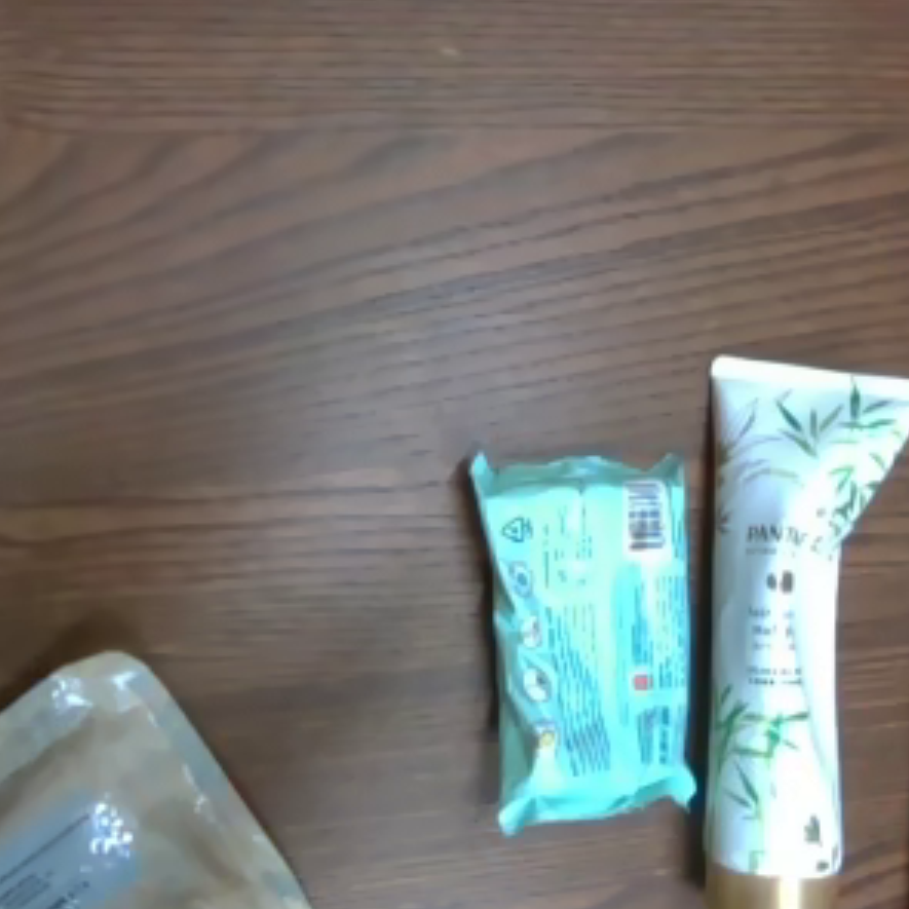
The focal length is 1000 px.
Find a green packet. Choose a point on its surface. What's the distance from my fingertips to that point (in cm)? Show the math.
Where the fingertips would meet: at (471, 899), depth ~ 9.5 cm
Green packet: at (580, 513), depth ~ 34.6 cm
Ahead = object depth - fingertip depth = 34.6 - 9.5 = 25.1 cm
Right of the fingertips ~ 3.5 cm
Down from the fingertips ~ -4.5 cm
Distance = sqrt(ahead**2 + right**2 + down**2) = sqrt(25.1**2 + 3.5**2 + (-4.5)**2) = 25.7 cm
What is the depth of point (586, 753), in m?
0.343
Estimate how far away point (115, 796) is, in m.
0.321
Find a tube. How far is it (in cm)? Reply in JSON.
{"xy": [815, 423], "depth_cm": 35.8}
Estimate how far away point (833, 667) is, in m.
0.370
